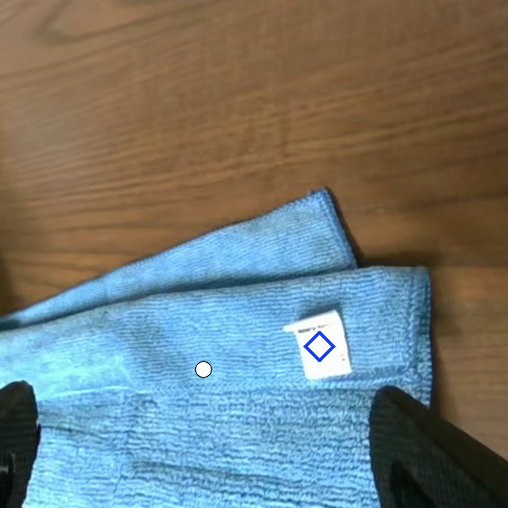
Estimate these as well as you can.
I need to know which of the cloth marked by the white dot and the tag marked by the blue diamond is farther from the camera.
The cloth

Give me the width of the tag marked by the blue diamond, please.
About 0.8 in

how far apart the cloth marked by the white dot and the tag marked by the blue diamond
About 2.4 in

